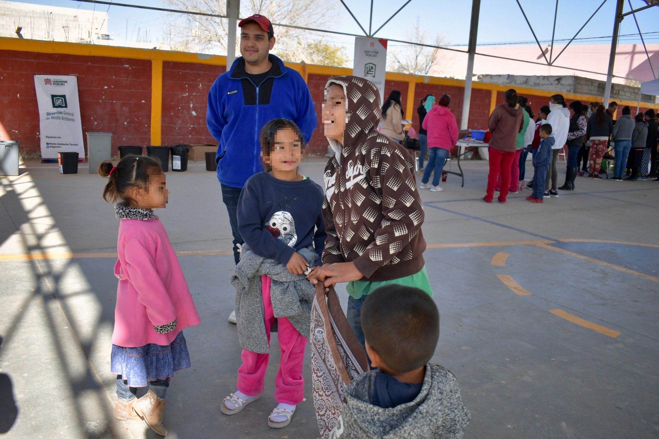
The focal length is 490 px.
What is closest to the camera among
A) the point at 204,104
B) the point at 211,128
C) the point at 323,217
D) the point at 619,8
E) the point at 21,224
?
the point at 323,217

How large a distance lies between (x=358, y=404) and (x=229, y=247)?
368 centimetres

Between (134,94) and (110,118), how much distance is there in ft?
2.46

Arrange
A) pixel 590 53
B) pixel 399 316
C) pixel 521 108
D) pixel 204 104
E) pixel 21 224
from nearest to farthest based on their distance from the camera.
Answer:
pixel 399 316 → pixel 21 224 → pixel 521 108 → pixel 204 104 → pixel 590 53

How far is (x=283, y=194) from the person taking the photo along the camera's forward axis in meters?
2.28

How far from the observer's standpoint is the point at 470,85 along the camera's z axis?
14414mm

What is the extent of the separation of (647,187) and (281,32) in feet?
76.4

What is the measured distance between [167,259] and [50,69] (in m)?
9.62

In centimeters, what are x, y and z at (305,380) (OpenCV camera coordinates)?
(-14, 91, 276)

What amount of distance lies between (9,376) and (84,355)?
1.17 feet

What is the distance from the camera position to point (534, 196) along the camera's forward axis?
8.57 metres

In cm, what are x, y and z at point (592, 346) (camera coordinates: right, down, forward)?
(175, 85, 324)

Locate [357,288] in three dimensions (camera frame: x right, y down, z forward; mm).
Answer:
(114, 281, 1981)

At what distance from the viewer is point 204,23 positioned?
28.0 m

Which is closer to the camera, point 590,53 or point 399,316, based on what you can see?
point 399,316

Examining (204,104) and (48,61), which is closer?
(48,61)

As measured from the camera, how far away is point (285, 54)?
1163 inches

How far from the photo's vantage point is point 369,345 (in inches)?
55.4

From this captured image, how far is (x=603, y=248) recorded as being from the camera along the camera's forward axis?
570 centimetres

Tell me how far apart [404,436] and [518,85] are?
2576cm

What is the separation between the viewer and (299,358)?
2.36 m

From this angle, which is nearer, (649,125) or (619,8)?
(649,125)

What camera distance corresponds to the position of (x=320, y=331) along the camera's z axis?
6.09 ft
